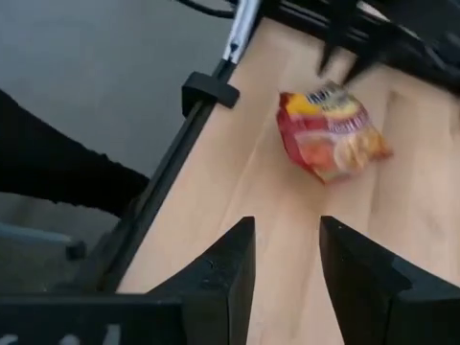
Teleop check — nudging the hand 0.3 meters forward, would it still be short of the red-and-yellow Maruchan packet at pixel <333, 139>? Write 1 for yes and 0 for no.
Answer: 0
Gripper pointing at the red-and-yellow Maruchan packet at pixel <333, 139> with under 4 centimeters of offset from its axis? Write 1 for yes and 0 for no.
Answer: 0
